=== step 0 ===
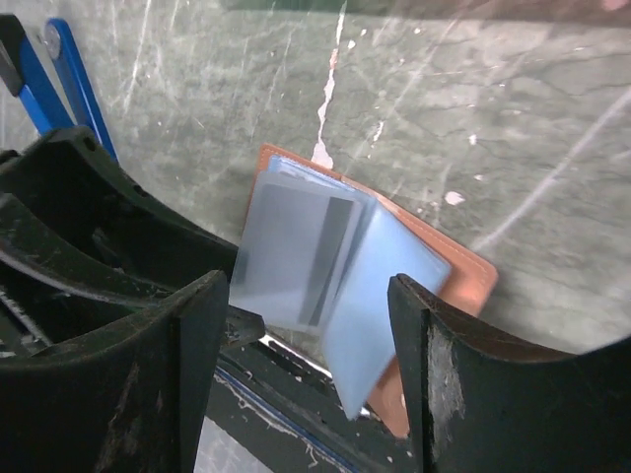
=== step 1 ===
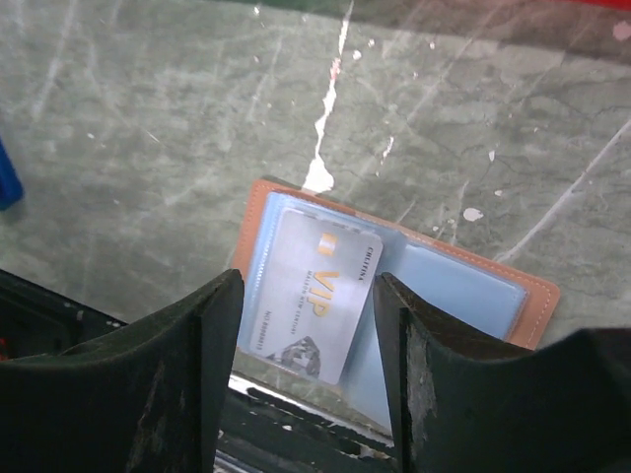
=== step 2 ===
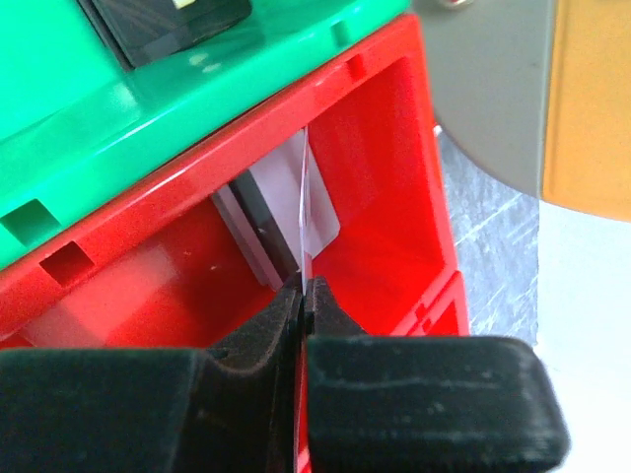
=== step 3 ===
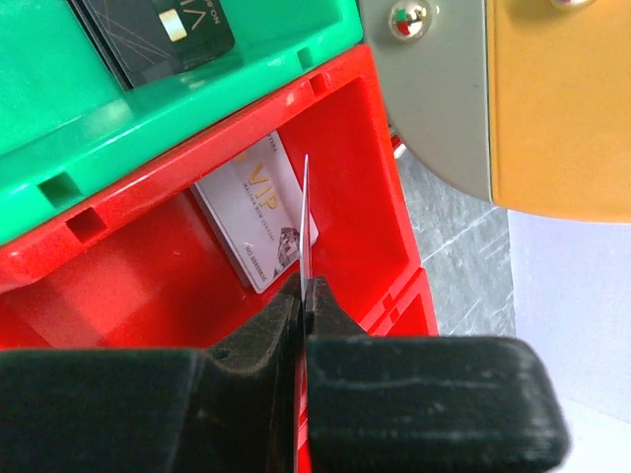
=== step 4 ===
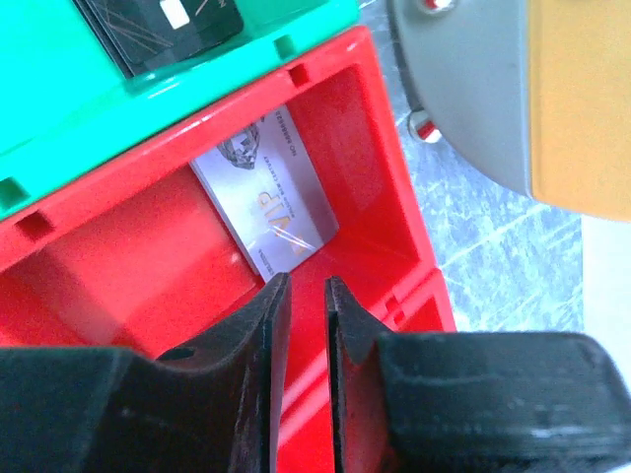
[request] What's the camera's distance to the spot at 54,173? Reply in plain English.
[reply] From where the picture was taken, the spot at 54,173 is about 9.7 cm away.
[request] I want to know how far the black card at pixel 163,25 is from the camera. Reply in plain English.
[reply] From the lens, the black card at pixel 163,25 is about 16.3 cm away.
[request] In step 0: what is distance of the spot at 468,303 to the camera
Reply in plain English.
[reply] Relative to the camera, the spot at 468,303 sits at a depth of 17.1 cm.
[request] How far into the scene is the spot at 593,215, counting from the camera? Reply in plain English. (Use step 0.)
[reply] The camera sees the spot at 593,215 at a depth of 15.9 cm.
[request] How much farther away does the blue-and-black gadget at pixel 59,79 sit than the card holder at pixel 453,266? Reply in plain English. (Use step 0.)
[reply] Taking the card holder at pixel 453,266 as the reference, the blue-and-black gadget at pixel 59,79 is farther away by 18.0 cm.
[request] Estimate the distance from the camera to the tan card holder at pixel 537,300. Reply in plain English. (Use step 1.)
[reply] The photo places the tan card holder at pixel 537,300 at a depth of 18.4 cm.
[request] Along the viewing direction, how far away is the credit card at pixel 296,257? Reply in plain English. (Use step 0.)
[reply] Seen from the camera, the credit card at pixel 296,257 lies at a depth of 21.7 cm.
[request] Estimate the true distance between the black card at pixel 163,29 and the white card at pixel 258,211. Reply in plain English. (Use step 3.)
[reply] The distance separating the black card at pixel 163,29 and the white card at pixel 258,211 is roughly 9.5 cm.
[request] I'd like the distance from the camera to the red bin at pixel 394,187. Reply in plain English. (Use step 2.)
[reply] From where the picture was taken, the red bin at pixel 394,187 is about 17.2 cm away.
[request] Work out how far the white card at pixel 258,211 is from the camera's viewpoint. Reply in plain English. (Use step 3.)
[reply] Relative to the camera, the white card at pixel 258,211 sits at a depth of 21.2 cm.
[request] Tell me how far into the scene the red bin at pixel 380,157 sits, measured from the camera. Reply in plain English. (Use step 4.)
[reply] The distance from the camera to the red bin at pixel 380,157 is 16.5 cm.
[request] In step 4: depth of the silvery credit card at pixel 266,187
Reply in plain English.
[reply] The camera is separated from the silvery credit card at pixel 266,187 by 20.4 cm.
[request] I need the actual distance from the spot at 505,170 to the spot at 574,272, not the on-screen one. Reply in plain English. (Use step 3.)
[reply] The spot at 505,170 and the spot at 574,272 sit about 39.9 cm from each other.
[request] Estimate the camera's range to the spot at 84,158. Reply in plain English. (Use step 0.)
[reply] The distance between the lens and the spot at 84,158 is 18.0 cm.
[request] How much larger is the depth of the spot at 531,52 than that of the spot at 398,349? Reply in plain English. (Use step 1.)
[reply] Compared with the spot at 398,349, the spot at 531,52 is farther from the lens by 6.7 cm.
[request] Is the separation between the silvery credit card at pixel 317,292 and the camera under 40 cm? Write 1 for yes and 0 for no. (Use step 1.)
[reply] 1
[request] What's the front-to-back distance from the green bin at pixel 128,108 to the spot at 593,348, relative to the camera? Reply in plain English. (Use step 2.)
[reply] Seen from the camera, the spot at 593,348 lies further off than the green bin at pixel 128,108 by about 49.5 cm.
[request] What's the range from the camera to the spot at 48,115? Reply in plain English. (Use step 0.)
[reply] Relative to the camera, the spot at 48,115 sits at a depth of 31.8 cm.
